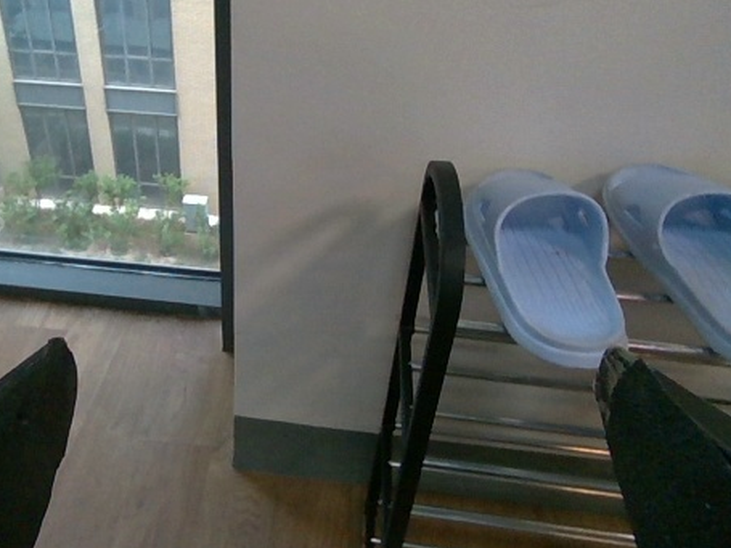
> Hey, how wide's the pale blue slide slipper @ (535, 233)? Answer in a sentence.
The real-world width of the pale blue slide slipper @ (535, 233) is close to 9 cm.
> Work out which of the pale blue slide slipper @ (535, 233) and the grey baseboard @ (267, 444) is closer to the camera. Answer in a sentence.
In the comparison between the pale blue slide slipper @ (535, 233) and the grey baseboard @ (267, 444), the closer to the camera is the pale blue slide slipper.
